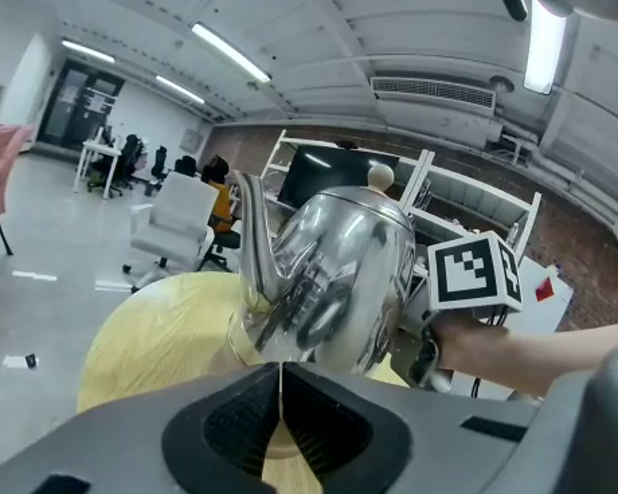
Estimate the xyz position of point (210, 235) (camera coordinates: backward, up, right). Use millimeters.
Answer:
(-1349, 91, -702)

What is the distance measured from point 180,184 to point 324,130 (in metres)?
2.658

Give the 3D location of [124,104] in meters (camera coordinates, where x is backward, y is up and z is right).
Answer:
(-3.273, 3.734, -4.375)

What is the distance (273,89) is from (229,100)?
176.7 cm

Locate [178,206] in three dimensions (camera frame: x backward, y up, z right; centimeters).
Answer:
(-144.0, 35.4, -105.0)

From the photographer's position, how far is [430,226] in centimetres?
176.8

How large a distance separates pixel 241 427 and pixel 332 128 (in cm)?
373.9

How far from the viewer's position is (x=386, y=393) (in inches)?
2.96

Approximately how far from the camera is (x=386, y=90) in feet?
6.304

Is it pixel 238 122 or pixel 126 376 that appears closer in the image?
pixel 126 376

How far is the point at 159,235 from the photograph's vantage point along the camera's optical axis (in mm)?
1286

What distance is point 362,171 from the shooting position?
1.729 m

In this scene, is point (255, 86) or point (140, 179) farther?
point (140, 179)

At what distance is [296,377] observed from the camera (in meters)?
0.089

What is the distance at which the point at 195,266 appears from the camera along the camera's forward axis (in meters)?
1.354

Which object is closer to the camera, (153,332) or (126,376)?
(126,376)

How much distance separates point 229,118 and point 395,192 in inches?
194.36

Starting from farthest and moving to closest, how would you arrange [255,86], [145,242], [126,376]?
[255,86] > [145,242] > [126,376]

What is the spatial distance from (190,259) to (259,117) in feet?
14.314

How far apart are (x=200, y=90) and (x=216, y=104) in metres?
0.541

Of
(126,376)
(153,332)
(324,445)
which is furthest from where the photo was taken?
(153,332)

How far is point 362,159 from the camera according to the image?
174.9 cm

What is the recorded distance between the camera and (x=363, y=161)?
1.734m
